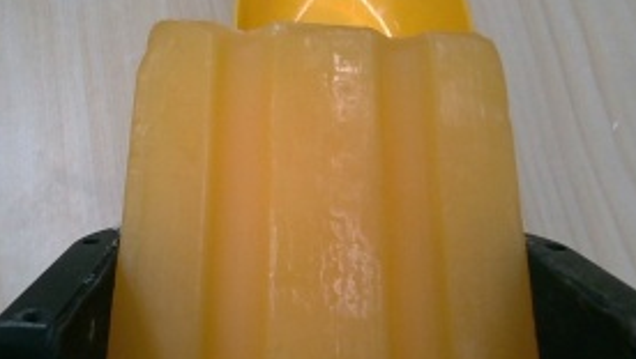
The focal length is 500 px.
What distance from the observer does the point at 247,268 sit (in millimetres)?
77

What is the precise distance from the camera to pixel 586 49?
24.5cm

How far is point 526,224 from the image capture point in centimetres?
21.7

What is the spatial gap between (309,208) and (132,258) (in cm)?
3.0

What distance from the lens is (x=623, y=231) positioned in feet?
0.727

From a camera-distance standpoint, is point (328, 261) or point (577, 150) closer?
point (328, 261)

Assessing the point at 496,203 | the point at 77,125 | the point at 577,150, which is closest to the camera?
the point at 496,203

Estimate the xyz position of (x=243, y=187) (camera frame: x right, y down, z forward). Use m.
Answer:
(-0.012, 0.001, 0.082)

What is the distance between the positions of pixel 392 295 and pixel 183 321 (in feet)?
0.109

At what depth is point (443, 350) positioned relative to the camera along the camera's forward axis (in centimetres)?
7.7

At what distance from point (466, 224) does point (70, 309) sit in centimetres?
6.1

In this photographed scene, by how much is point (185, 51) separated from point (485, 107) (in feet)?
0.174

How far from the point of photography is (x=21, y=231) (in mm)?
186

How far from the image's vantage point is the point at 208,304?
0.076 m

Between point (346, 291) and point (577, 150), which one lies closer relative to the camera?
point (346, 291)

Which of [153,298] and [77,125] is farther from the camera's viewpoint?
[77,125]

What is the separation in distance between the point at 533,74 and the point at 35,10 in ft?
0.734

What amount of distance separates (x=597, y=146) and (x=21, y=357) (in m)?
0.237

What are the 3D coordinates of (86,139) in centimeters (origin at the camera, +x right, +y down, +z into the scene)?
(-9.7, -1.7, 20.2)

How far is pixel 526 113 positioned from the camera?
232 millimetres

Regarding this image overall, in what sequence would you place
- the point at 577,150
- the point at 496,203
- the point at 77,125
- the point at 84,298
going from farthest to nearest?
the point at 577,150, the point at 77,125, the point at 496,203, the point at 84,298

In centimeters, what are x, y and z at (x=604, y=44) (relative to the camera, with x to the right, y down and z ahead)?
(12.9, -6.1, 24.7)

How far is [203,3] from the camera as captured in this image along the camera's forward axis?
0.227 metres
